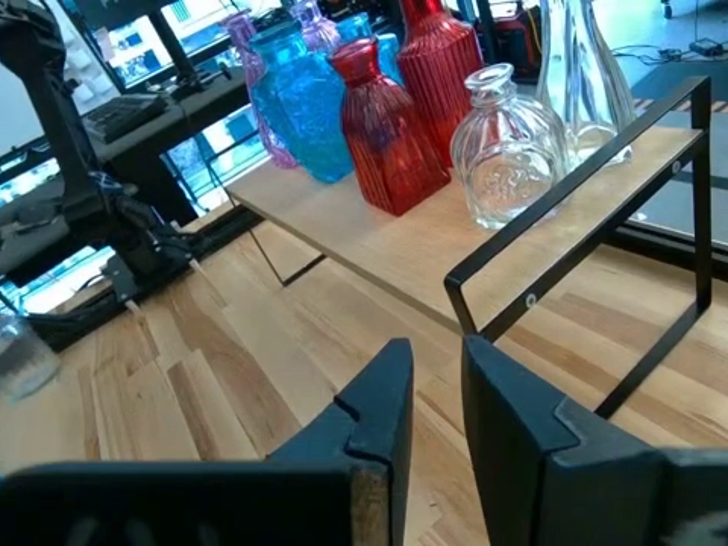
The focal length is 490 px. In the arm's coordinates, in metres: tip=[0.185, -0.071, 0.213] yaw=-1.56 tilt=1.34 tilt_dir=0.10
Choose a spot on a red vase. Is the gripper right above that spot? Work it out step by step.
Red vase: at (401, 172)
Where the gripper would land: below the picture
Gap right in the picture ≈ -0.023 m
Gap up in the picture ≈ 0.239 m
Picture right, in the arm's axes = (cos(yaw), sin(yaw)) = (cos(-1.56), sin(-1.56)) = (0.011, -1.000)
Picture up, in the arm's axes = (-sin(yaw), cos(yaw)) = (1.000, 0.011)
Move = gap right × picture right + gap up × picture up = -0.023 × (0.011, -1.000) + 0.239 × (1.000, 0.011) = (0.239, 0.026) m
New position = tip + move = (0.185, -0.071) + (0.239, 0.026) = (0.424, -0.045) m
Distance to move = √(0.239² + 0.026²) = 0.240 m
Lined up (within 0.02 m)? 0.240 ≥ 0.02, so no
